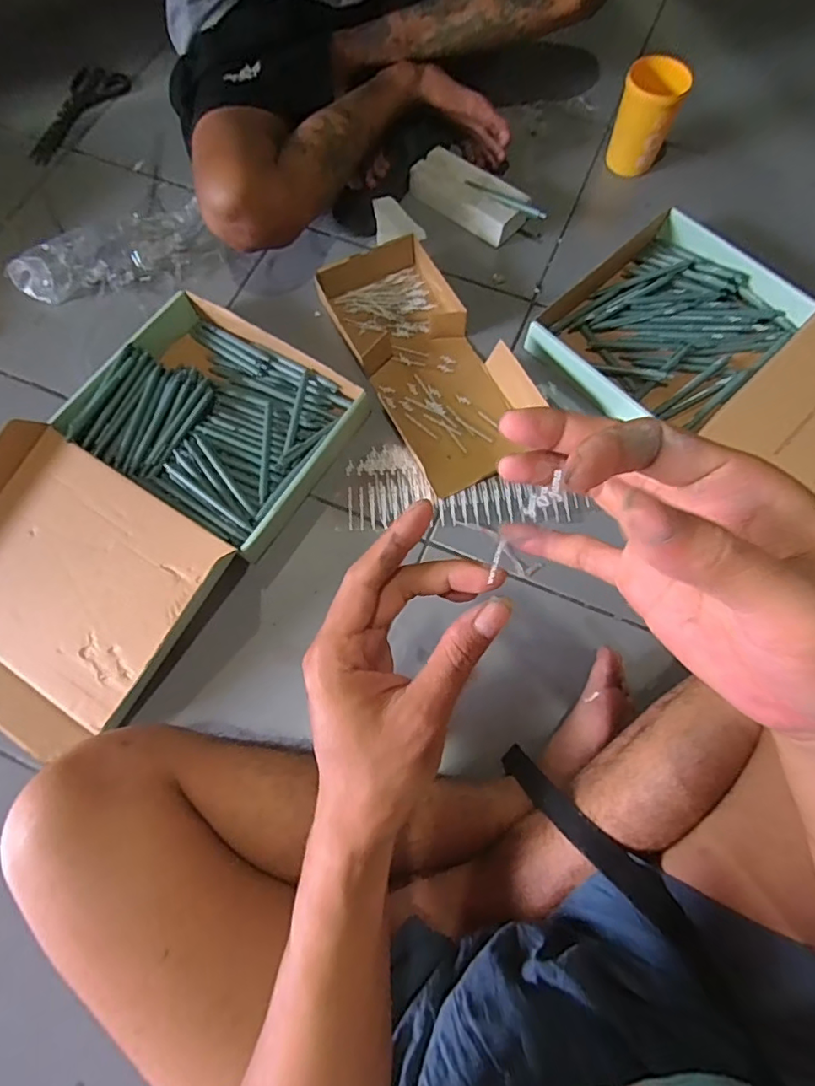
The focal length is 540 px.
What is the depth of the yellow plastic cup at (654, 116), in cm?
82.1
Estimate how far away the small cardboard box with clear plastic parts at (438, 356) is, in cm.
73.4
